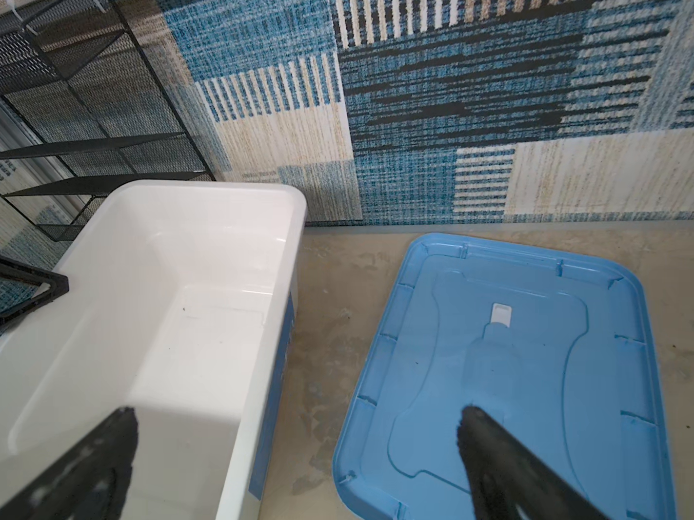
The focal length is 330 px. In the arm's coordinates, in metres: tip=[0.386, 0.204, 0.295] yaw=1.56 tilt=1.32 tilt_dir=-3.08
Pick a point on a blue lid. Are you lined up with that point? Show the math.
Blue lid: pixel (513, 328)
Going straight down, the gripper lands: below the image
Offset right in the image ≈ 0.178 m
Offset up in the image ≈ 0.174 m
Image right, in the arm's axes = (cos(yaw), sin(yaw)) = (cos(1.56), sin(1.56)) = (0.011, 1.000)
Image up, in the arm's axes = (-sin(yaw), cos(yaw)) = (-1.000, 0.011)
Move = offset right × image right + offset up × image up = 0.178 × (0.011, 1.000) + 0.174 × (-1.000, 0.011) = (-0.172, 0.180) m
Target = tip + move = (0.386, 0.204) + (-0.172, 0.180) = (0.214, 0.384) m
Length of the move = √((-0.172)² + 0.180²) = 0.249 m
Lined up (within 0.02 m)? 0.249 ≥ 0.02, so no
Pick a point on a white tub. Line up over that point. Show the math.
White tub: pixel (159, 337)
Going straight down, the gripper lands: below the image
Offset right in the image ≈ -0.246 m
Offset up in the image ≈ 0.211 m
Image right, in the arm's axes = (cos(yaw), sin(yaw)) = (cos(1.56), sin(1.56)) = (0.011, 1.000)
Image up, in the arm's axes = (-sin(yaw), cos(yaw)) = (-1.000, 0.011)
Move = offset right × image right + offset up × image up = -0.246 × (0.011, 1.000) + 0.211 × (-1.000, 0.011) = (-0.214, -0.244) m
Target = tip + move = (0.386, 0.204) + (-0.214, -0.244) = (0.172, -0.040) m
Length of the move = √((-0.214)² + (-0.244)²) = 0.325 m
Lined up already (within 0.02 m)? 0.325 ≥ 0.02, so no
